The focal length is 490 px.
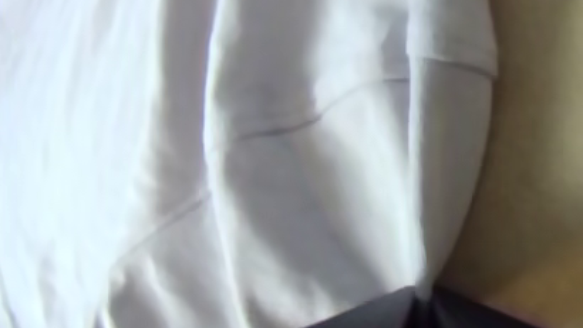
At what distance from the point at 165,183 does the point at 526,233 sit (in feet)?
0.398

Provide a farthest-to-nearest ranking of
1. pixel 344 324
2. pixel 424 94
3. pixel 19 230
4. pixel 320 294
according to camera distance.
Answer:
pixel 19 230
pixel 320 294
pixel 424 94
pixel 344 324

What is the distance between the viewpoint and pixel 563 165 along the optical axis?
0.294ft

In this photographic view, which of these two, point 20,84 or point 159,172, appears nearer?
point 159,172

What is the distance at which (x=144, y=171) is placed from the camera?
17.7 cm

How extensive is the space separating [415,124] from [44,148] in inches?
9.95

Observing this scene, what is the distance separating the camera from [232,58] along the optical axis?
5.64 inches

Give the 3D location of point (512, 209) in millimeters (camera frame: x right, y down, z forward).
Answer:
(47, 10, 97)

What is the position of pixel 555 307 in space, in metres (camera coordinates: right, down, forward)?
(0.055, 0.031, 0.090)

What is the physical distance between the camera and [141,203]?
17.9 centimetres

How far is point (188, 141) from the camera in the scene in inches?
6.51

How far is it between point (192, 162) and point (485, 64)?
10.3 centimetres

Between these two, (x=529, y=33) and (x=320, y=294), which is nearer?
(x=529, y=33)

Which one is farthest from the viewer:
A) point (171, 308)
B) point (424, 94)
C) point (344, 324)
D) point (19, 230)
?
point (19, 230)

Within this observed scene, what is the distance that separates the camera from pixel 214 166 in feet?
0.481

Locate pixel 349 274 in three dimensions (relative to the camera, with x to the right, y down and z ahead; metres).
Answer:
(0.014, 0.028, 0.121)

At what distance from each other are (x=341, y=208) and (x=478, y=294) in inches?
1.59

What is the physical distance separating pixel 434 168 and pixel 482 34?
3.1 centimetres

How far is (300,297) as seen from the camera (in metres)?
0.127

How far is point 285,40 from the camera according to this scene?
0.446 ft

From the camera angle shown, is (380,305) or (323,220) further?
(323,220)

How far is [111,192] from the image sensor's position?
0.211 m

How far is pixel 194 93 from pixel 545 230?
12.4 centimetres
